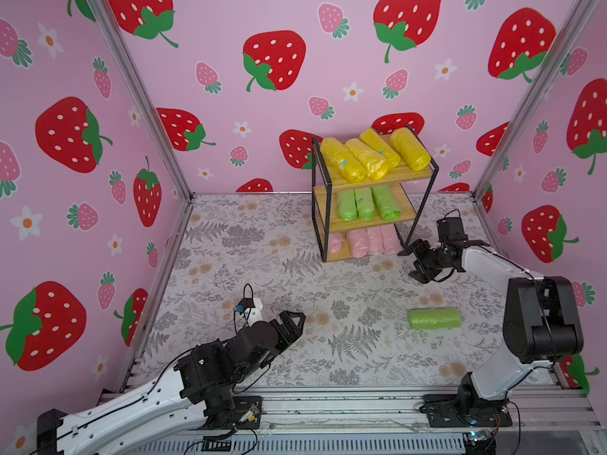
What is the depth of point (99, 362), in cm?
77.2
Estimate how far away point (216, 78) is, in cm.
91.9
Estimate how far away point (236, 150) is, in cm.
112.3
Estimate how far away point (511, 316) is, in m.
0.50
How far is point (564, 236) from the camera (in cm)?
83.3
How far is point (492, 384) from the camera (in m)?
0.60
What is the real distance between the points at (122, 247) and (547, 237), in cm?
122.5
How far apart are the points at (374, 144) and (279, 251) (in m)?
0.49
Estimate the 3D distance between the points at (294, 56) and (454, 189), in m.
0.81
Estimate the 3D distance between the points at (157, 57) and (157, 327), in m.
0.77
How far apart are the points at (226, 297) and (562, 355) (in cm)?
82.0
